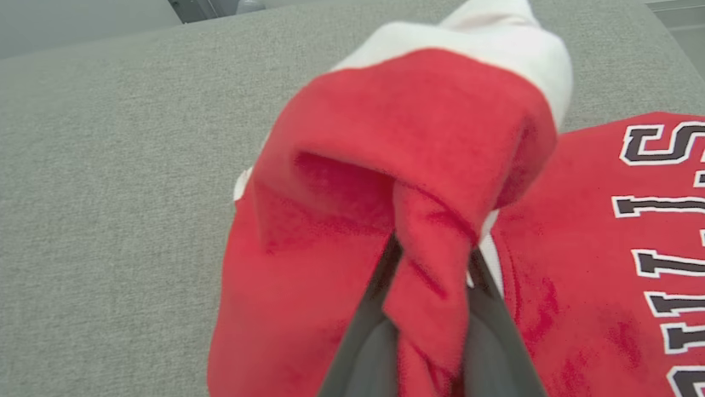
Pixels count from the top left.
Check if pixel 226,123 is closer to camera than pixel 596,287. Reply YES or NO. -> NO
For the log: distance between pixel 231,22 and pixel 576,148? (Unit: inches) A rough figure will do. -> 11 inches
Give the depth of pixel 576,148 relative to the camera. (Unit: inches) A rough figure will do. -> 8 inches
What is the depth value of pixel 211,302? (Unit: inches) A rough figure will do. -> 9 inches
At what distance from the camera does pixel 255,145 appear? (Unit: inches) A rough figure will do. -> 11 inches
From the camera, how far is pixel 291,24? (Unit: inches) A rough figure will do. -> 13 inches
Tell me the distance from the viewpoint to pixel 231,22. (Unit: inches) A rough figure will do. -> 14 inches
What is the Euclidean distance between pixel 596,287 and pixel 226,123? (Unit: inches) A rough figure will do. -> 9 inches
